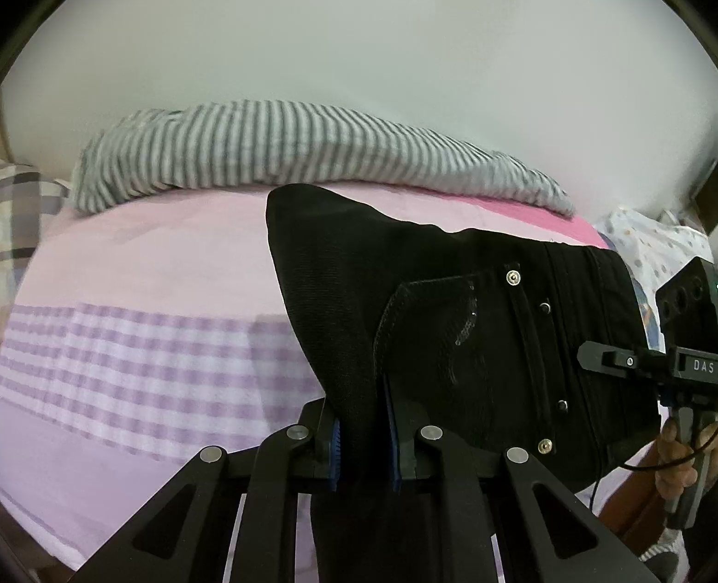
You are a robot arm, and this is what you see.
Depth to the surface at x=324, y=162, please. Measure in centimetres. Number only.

34.5

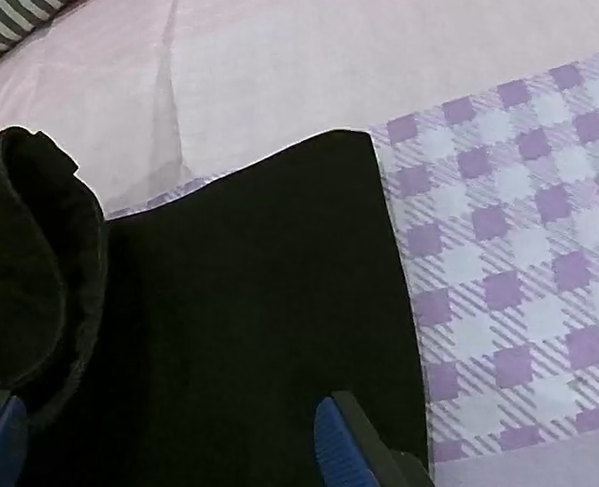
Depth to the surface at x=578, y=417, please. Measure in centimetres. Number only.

14.8

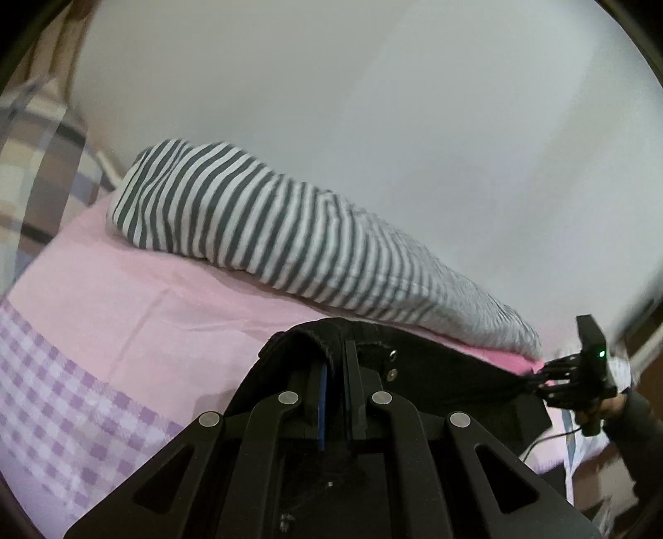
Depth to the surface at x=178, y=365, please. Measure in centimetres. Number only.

18.8

